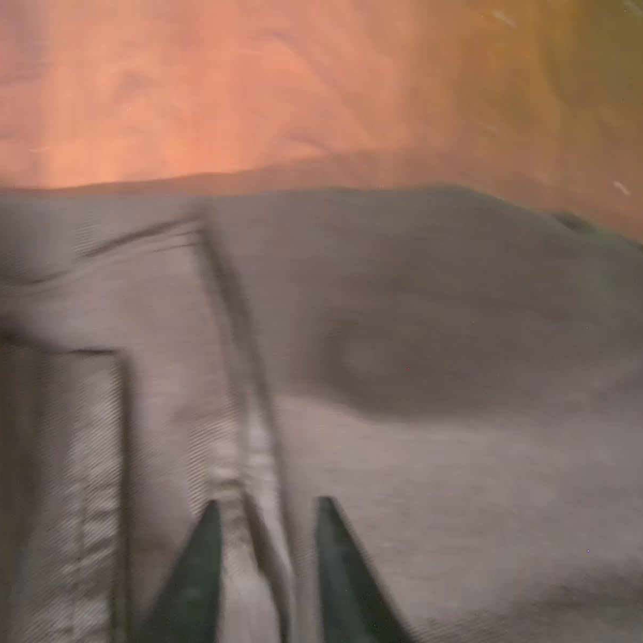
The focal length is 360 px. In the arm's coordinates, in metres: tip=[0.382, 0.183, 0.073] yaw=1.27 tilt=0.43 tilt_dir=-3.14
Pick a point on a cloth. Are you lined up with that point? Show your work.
Cloth: pixel (52, 367)
Going straight down, the gripper lands at: (287, 435)
Gap right in the image: about -0.100 m
Gap up in the image: about 0.026 m
Image right, in the arm's axes = (cos(yaw), sin(yaw)) = (cos(1.27), sin(1.27)) = (0.296, 0.955)
Image up, in the arm's axes = (-sin(yaw), cos(yaw)) = (-0.955, 0.296)
Move = gap right * image right + gap up * image up = -0.100 * (0.296, 0.955) + 0.026 * (-0.955, 0.296) = (-0.054, -0.088) m
Target = tip + move = (0.382, 0.183) + (-0.054, -0.088) = (0.328, 0.095) m
Distance to move = sqrt((-0.054)^2 + (-0.088)^2) = 0.103 m
Lined up (within 0.02 m)? 0.103 >= 0.02, so no
